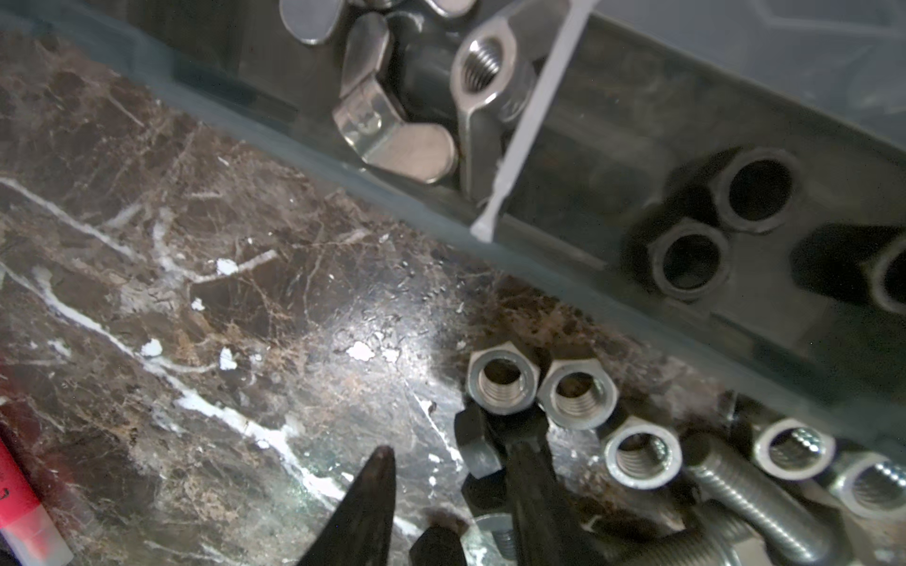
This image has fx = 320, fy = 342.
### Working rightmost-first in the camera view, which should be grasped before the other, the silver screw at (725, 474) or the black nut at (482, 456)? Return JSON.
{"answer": "the silver screw"}

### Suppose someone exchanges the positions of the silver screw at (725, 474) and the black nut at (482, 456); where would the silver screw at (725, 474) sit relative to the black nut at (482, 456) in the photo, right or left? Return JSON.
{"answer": "left"}

